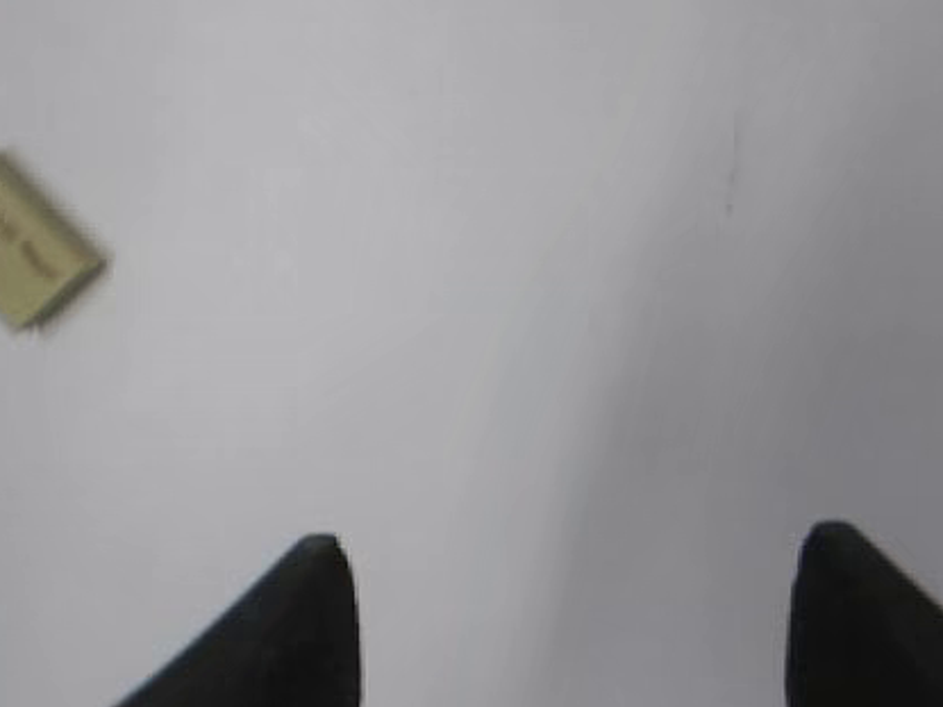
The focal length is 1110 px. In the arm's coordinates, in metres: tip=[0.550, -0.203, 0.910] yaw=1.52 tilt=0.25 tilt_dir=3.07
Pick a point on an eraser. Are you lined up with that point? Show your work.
Eraser: pixel (7, 242)
Where the gripper would land: (567, 392)
Gap right in the picture ~ -0.114 m
Gap up in the picture ~ 0.034 m
Picture right, in the arm's axes = (cos(yaw), sin(yaw)) = (cos(1.52), sin(1.52)) = (0.051, 0.999)
Picture up, in the arm's axes = (-sin(yaw), cos(yaw)) = (-0.999, 0.051)
Move = gap right * picture right + gap up * picture up = -0.114 * (0.051, 0.999) + 0.034 * (-0.999, 0.051) = (-0.040, -0.112) m
Target = tip + move = (0.550, -0.203) + (-0.040, -0.112) = (0.510, -0.315) m
Distance to move = sqrt((-0.040)**2 + (-0.112)**2) = 0.119 m
Lined up (within 0.02 m)? 0.119 >= 0.02, so no
